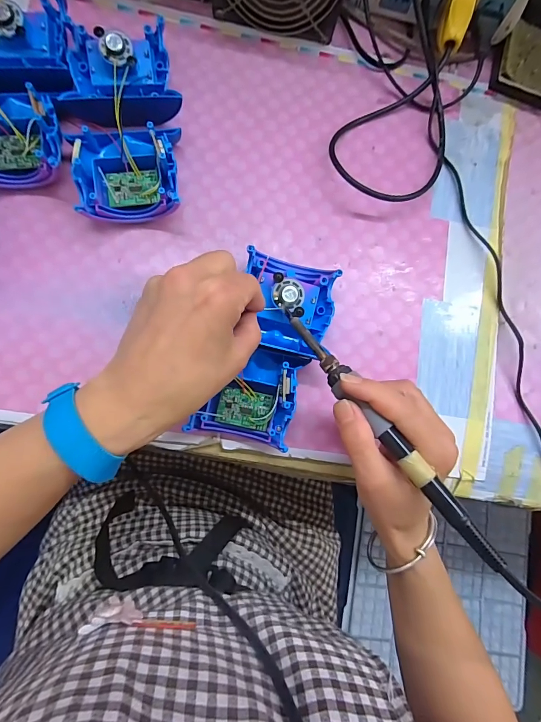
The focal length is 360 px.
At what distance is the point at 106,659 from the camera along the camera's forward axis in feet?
0.57

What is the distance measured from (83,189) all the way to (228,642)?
34.1 cm

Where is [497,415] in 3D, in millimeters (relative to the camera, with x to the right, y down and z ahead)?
(216, 51, 340)

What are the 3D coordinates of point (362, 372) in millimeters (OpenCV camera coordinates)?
(84, 10, 328)

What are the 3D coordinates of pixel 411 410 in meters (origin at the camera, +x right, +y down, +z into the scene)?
(0.091, 0.032, 0.232)

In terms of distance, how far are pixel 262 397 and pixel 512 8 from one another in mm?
442

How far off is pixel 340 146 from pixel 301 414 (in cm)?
26.5

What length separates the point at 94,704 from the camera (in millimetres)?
149

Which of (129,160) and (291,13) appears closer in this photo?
(129,160)

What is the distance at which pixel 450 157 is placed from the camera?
1.194 feet

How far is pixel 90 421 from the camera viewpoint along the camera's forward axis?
0.19m

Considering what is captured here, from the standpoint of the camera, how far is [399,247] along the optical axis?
1.142 ft

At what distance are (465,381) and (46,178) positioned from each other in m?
0.41

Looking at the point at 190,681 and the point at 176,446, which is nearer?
the point at 190,681

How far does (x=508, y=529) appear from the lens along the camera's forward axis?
0.81 metres

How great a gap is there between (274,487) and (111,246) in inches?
13.67

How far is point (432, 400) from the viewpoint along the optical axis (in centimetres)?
33.4

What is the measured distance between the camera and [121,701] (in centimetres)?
15.3

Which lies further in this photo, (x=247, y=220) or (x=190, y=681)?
(x=247, y=220)

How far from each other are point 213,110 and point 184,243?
5.40 inches

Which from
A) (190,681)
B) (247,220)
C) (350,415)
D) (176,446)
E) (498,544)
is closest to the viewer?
(190,681)

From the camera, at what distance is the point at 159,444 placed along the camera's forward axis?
0.984ft

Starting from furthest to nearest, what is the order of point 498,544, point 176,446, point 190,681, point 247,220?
point 498,544, point 247,220, point 176,446, point 190,681
